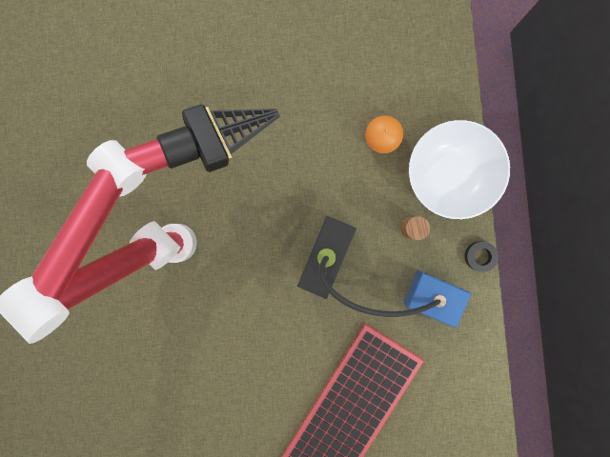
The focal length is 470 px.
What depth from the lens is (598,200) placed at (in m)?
1.12

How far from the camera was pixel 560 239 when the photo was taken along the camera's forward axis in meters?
1.34

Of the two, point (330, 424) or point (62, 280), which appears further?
point (330, 424)

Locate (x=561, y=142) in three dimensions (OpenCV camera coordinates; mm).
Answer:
(699, -235, 1272)

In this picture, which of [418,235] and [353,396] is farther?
[353,396]

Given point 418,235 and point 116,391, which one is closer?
point 418,235

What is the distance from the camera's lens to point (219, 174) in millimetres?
919

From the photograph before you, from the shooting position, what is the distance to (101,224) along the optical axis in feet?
2.16

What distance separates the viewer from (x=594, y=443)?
1.27 metres

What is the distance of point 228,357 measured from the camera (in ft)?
3.02

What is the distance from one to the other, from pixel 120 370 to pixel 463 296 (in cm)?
68.1

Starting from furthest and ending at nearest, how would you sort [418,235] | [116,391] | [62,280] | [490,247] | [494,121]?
[494,121] → [116,391] → [490,247] → [418,235] → [62,280]

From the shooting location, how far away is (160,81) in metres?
0.93

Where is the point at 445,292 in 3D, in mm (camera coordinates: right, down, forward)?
(250, 114, 830)

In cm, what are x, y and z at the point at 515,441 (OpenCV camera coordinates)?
(39.6, 40.2, 88.1)

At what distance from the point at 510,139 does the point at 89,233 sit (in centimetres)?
136.7

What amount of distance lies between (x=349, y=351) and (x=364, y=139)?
0.41m

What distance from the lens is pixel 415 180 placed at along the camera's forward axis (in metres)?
0.86

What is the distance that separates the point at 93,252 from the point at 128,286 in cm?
9.7

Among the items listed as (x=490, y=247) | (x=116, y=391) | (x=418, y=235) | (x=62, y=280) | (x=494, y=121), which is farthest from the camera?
(x=494, y=121)

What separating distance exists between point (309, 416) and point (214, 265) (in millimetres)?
344

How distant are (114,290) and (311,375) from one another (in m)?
0.43

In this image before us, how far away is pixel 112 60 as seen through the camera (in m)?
0.93
